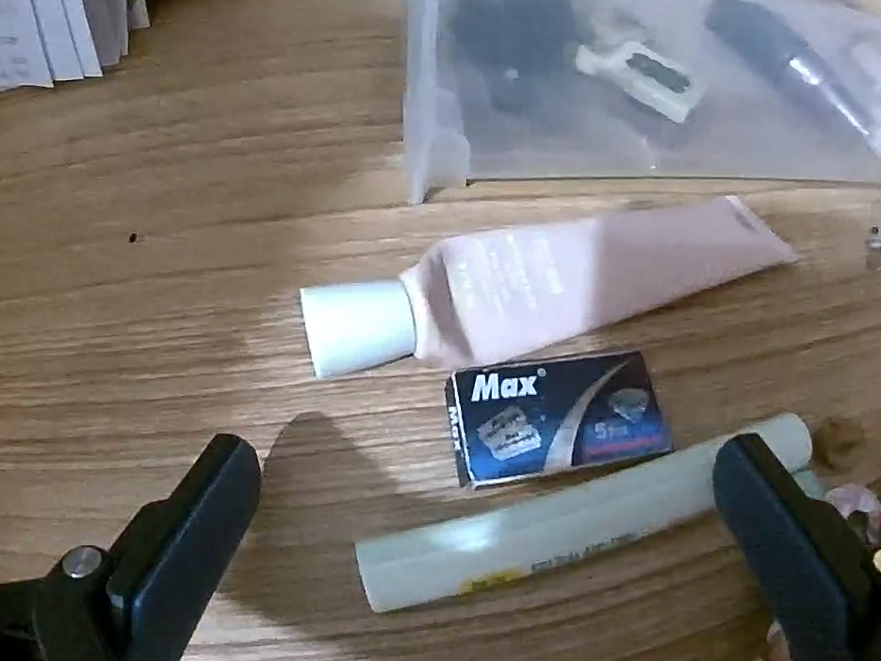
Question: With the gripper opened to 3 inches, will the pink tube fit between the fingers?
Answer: yes

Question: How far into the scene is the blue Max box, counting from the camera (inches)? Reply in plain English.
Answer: The depth is 5.0 inches.

